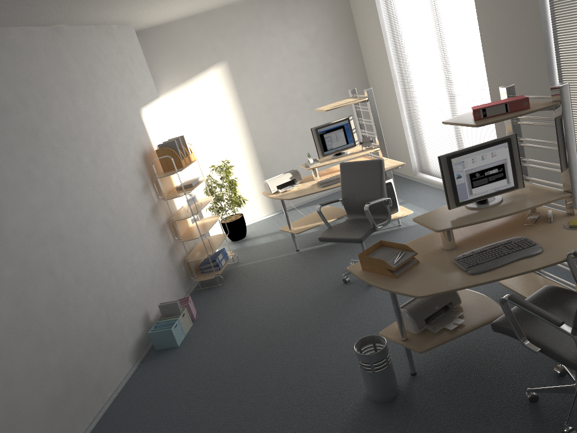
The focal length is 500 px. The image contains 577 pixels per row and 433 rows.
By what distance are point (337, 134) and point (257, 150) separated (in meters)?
1.78

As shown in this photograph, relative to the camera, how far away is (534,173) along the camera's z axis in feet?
15.5

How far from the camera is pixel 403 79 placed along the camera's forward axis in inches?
261

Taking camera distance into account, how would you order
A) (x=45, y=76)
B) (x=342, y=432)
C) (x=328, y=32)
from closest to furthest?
(x=342, y=432), (x=45, y=76), (x=328, y=32)

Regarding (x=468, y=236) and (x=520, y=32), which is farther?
(x=520, y=32)

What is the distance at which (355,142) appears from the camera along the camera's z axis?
5930 mm

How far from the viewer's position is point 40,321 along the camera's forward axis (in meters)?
3.59

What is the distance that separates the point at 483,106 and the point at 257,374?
8.25ft

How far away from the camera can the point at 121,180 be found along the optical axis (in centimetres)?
492

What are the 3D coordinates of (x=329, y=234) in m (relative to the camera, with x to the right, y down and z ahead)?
(0.38, 0.17, 4.64)

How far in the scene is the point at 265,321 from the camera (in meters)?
4.60

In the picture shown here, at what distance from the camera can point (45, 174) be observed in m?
3.94

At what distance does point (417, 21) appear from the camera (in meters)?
5.81

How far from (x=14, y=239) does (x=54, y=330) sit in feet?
2.40

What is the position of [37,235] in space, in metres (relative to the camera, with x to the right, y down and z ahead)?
(-1.88, 0.14, 3.73)

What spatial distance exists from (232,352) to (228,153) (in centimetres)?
361

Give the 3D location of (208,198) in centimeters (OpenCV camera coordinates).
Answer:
(-95, -22, 594)

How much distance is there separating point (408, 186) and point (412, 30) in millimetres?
2079

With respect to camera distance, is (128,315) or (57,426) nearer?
(57,426)

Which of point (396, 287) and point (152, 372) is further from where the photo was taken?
point (152, 372)

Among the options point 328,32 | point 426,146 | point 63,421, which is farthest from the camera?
point 328,32

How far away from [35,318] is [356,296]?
262 cm

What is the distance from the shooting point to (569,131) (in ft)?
9.92
